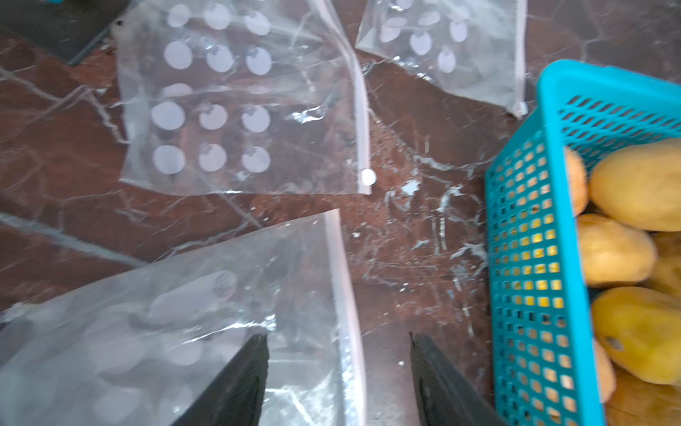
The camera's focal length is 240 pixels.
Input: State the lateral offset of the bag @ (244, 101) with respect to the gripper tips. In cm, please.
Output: Left: 9.4cm.
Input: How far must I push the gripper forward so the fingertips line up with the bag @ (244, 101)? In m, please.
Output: 0.196m.
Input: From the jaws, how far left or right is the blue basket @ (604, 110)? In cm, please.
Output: Right: 23.3cm.
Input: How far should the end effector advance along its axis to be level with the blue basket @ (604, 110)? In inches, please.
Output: 6.3in.
